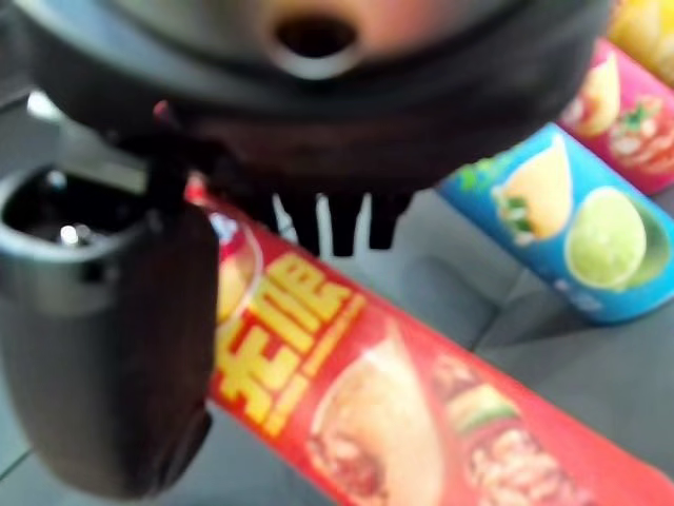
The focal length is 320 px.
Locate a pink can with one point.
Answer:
(633, 116)

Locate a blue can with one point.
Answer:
[569, 232]

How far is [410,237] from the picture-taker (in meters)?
0.341

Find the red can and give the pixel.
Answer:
(347,411)

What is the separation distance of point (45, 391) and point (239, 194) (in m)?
0.073

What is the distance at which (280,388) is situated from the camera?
0.096 m

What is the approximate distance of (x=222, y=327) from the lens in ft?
0.335

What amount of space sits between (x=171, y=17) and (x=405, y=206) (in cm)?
8.1

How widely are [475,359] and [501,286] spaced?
0.264 m

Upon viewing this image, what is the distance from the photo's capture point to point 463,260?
340 millimetres

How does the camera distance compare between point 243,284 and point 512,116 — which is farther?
point 243,284

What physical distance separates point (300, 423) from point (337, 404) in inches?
0.53

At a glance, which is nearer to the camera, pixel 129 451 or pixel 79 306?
pixel 79 306

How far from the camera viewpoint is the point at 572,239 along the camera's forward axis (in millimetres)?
168

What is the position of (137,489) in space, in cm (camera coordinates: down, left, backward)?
(6.2, 5.4, -8.6)

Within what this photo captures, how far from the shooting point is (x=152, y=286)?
68 mm

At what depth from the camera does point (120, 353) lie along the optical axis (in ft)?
0.225

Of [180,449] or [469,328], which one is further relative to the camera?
[469,328]

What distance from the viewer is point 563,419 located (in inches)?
3.33

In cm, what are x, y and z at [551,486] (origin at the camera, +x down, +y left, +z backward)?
(5.5, -5.3, -7.7)
